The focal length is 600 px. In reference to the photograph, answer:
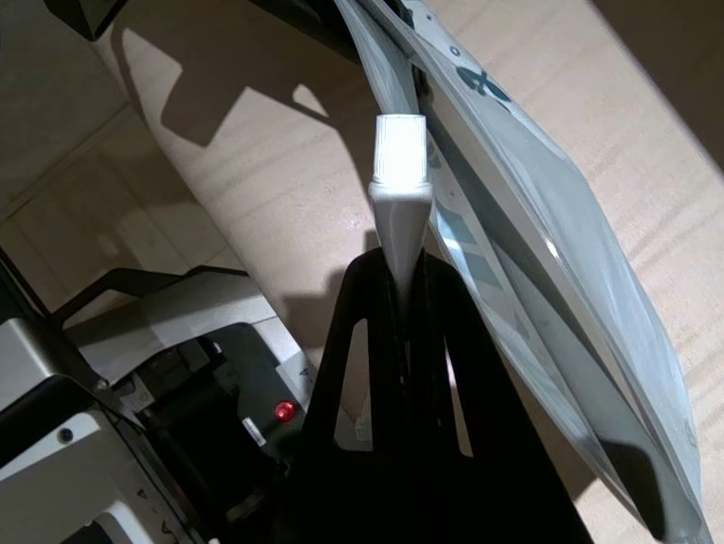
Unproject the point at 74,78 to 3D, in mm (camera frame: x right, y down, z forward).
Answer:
(-532, -356, 1108)

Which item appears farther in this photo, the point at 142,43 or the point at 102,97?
the point at 102,97

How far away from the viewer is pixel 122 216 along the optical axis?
1.09 metres

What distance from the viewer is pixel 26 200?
43.63 inches

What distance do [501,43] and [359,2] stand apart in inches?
5.90

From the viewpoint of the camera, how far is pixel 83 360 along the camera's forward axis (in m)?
0.47

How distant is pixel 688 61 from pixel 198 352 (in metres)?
0.70

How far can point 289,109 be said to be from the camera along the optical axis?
29.5cm

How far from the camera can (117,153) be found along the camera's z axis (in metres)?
1.09

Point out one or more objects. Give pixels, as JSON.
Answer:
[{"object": "printed bag", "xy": [552, 259]}]

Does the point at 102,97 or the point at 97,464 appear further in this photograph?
the point at 102,97

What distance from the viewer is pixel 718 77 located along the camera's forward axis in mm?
288

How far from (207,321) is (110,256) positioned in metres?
0.39

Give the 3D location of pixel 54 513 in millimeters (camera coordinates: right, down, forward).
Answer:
(-166, 130, 317)

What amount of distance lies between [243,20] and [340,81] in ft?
0.19

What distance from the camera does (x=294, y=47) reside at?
0.30 m

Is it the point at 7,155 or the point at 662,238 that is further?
the point at 7,155

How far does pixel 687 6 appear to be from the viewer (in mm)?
290
